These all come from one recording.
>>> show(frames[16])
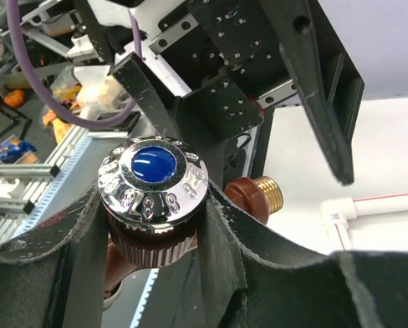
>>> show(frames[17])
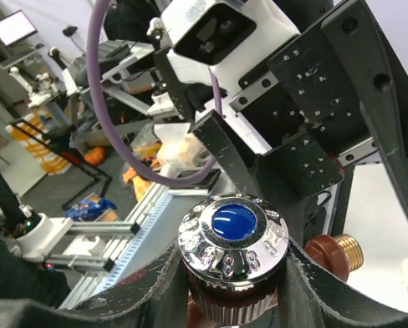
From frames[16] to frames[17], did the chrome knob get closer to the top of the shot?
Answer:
no
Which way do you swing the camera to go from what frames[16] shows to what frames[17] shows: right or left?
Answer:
left
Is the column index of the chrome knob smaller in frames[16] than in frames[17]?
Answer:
yes
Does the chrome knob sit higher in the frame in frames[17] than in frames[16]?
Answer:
no
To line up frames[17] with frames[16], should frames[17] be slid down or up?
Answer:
up
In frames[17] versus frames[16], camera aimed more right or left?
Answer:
left
